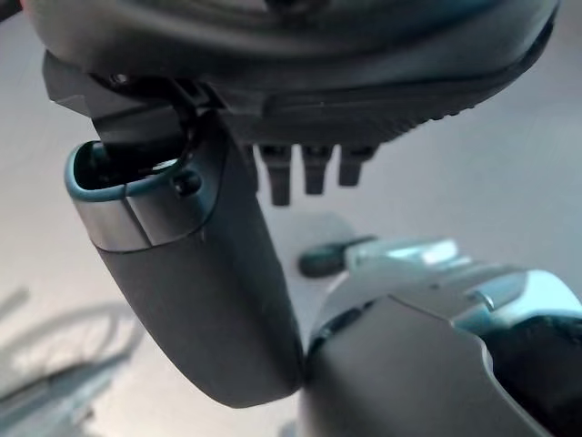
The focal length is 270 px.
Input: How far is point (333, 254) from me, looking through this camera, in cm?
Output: 59
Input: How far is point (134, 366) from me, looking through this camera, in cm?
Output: 55
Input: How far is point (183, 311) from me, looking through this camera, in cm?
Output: 7
